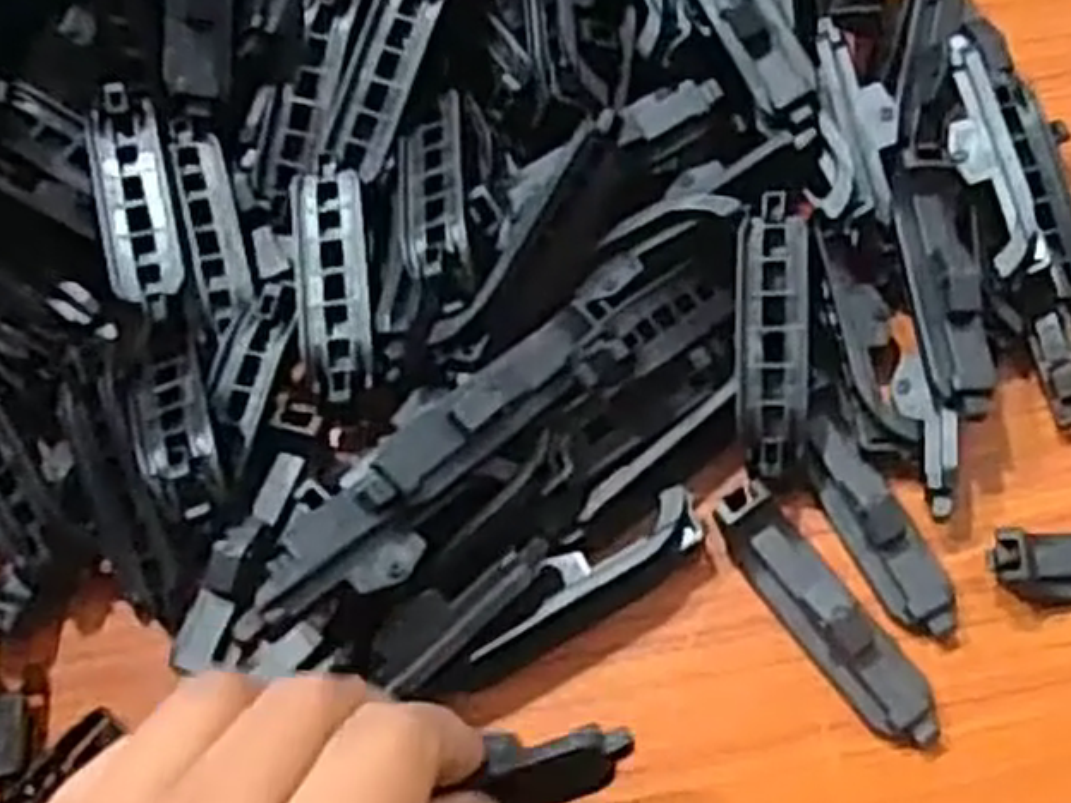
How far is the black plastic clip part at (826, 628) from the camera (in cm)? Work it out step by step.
Edge pixels: (721, 493), (933, 747)
Real span ≈ 8.1 cm
Apparent span = √((933 − 721)² + (747 − 493)²) = 331 px
Focal length ≈ 1240 px
Depth = focal length × real span / apparent span = 1240 × 8.1 / 331 = 30.3 cm
